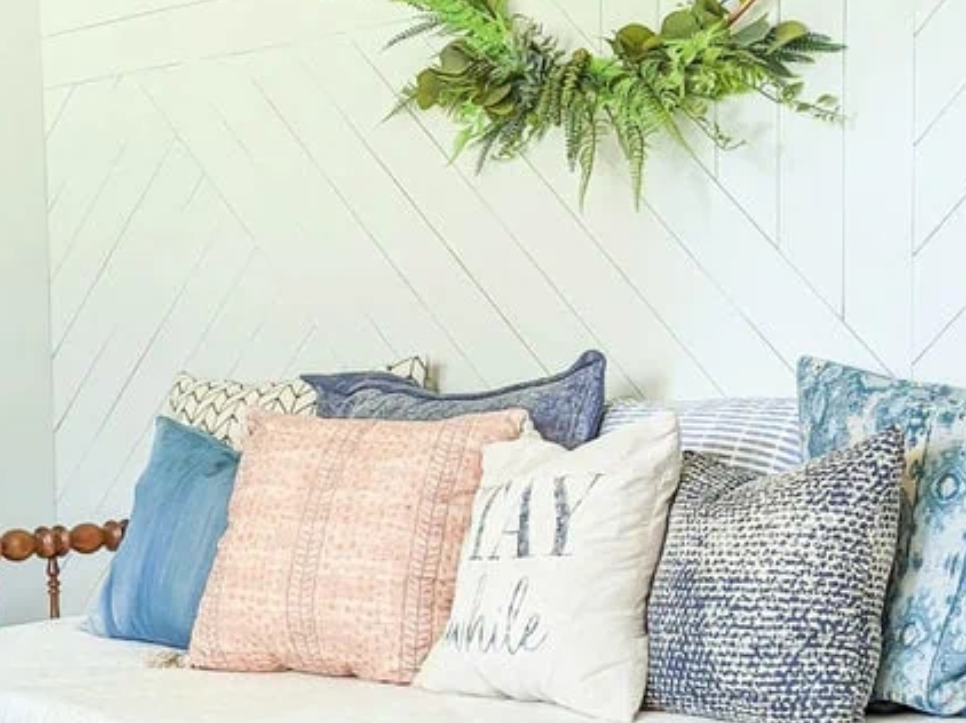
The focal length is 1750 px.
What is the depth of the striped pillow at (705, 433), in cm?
268.6
